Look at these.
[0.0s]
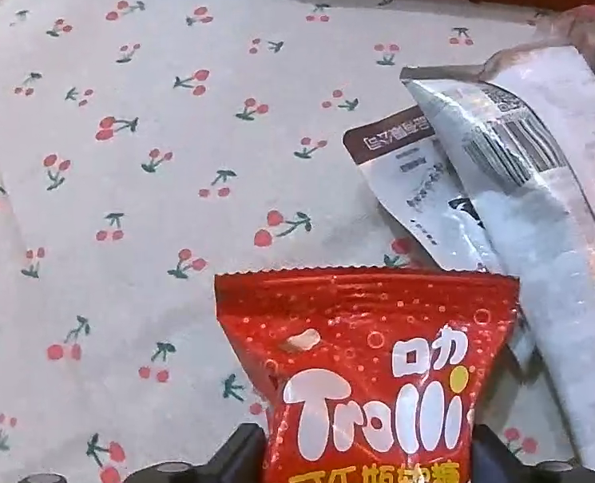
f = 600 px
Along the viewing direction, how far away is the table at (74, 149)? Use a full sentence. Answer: The distance from the camera to the table at (74, 149) is 224 mm.
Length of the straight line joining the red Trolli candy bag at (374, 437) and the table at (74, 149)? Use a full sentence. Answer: The distance from the red Trolli candy bag at (374, 437) to the table at (74, 149) is 165 mm.
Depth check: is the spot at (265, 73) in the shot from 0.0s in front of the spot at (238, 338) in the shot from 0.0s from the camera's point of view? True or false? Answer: False
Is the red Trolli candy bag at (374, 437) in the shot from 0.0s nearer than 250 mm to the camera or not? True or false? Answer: True
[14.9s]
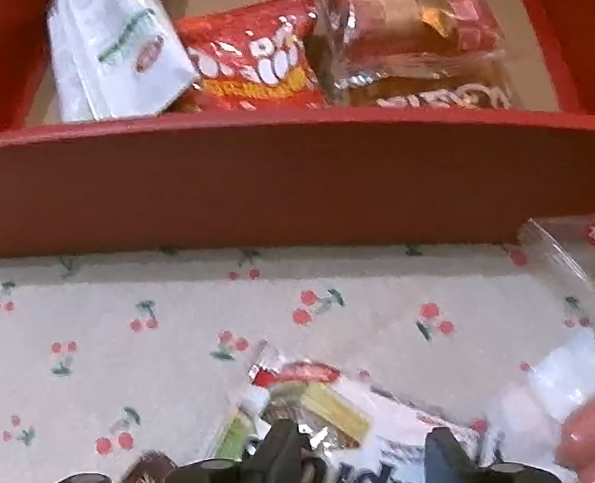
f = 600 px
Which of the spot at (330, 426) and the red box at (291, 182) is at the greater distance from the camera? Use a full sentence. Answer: In terms of distance to the camera, between the spot at (330, 426) and the red box at (291, 182) the larger belongs to the red box at (291, 182).
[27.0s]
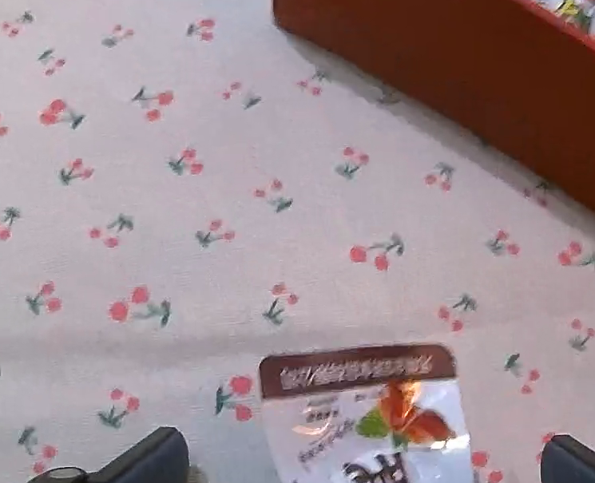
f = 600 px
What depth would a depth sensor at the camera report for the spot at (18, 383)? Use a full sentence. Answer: The distance from the camera to the spot at (18, 383) is 166 mm.
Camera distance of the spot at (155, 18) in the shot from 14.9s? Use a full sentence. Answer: The z-distance from the camera to the spot at (155, 18) in the shot from 14.9s is 220 mm.
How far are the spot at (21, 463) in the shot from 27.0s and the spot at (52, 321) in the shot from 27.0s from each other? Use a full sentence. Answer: The distance from the spot at (21, 463) in the shot from 27.0s to the spot at (52, 321) in the shot from 27.0s is 45 mm.
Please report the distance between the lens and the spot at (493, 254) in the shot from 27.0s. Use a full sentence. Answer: Judging by eye, the spot at (493, 254) in the shot from 27.0s is 203 mm from the camera.
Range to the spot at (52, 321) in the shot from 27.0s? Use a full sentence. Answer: The image puts the spot at (52, 321) in the shot from 27.0s at a depth of 176 mm.
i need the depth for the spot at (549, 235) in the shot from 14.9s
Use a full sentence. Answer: The spot at (549, 235) in the shot from 14.9s sits 185 mm from the camera.
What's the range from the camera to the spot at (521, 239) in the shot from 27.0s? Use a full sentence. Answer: Looking through the camera, the spot at (521, 239) in the shot from 27.0s is about 207 mm away.
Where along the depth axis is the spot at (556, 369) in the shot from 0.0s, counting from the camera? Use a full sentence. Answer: The spot at (556, 369) in the shot from 0.0s sits 134 mm from the camera.
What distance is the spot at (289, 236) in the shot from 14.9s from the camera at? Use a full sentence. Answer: The camera sees the spot at (289, 236) in the shot from 14.9s at a depth of 210 mm.
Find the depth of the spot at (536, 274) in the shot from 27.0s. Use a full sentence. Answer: The camera is separated from the spot at (536, 274) in the shot from 27.0s by 202 mm.
